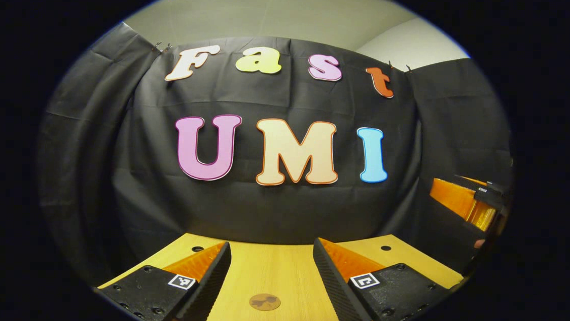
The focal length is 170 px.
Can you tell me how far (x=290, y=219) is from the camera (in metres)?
0.648

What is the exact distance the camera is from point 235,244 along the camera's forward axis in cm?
61.4

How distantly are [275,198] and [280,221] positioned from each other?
0.122 meters

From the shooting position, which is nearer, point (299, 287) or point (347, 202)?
point (299, 287)

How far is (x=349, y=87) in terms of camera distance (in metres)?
0.730

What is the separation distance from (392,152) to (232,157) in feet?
2.483

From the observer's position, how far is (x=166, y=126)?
0.614m

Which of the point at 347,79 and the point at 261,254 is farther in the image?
the point at 347,79

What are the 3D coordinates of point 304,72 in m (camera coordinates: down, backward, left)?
(-0.518, -0.722, -0.106)

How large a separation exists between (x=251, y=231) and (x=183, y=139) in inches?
22.06

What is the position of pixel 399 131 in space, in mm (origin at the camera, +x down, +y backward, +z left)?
(-191, -718, -633)

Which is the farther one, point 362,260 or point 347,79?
point 347,79

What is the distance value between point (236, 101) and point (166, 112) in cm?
37.4

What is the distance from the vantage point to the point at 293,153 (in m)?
0.648

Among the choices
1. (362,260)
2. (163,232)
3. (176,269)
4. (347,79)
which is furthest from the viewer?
(347,79)

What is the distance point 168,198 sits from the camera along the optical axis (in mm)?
596

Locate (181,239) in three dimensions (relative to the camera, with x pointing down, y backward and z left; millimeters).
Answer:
(409, -551, 475)

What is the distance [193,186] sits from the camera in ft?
2.028

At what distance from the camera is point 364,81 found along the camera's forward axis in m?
0.751

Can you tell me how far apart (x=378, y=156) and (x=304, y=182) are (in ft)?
1.251

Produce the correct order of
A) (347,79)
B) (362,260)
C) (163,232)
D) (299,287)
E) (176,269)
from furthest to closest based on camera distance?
(347,79)
(163,232)
(299,287)
(362,260)
(176,269)

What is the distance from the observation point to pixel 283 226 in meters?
0.648

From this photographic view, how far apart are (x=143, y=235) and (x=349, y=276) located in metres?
0.958
